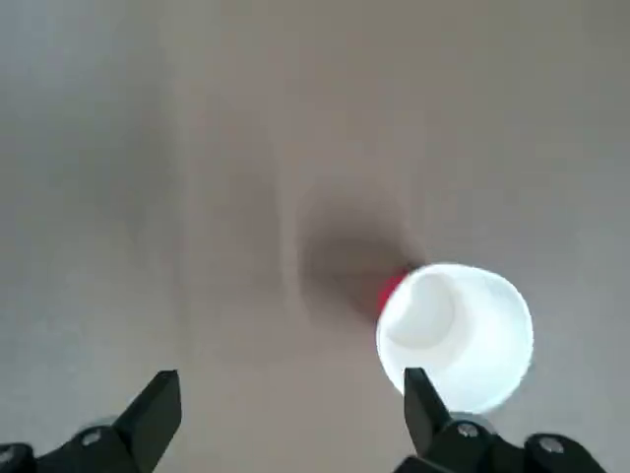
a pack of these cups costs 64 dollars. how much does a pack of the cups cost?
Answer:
a pack of the cups costs 64 dollars.
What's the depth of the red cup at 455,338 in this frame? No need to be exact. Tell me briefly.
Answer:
That's 10 inches.
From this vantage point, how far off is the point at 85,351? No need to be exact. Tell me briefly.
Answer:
The camera is 11 inches from the point at 85,351.
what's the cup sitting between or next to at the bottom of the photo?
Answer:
next to the right gripper finger
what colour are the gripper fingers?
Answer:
the gripper fingers are black.
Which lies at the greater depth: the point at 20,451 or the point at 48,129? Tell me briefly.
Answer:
The point at 48,129 is farther.
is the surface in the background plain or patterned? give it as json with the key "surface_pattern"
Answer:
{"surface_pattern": "plain"}
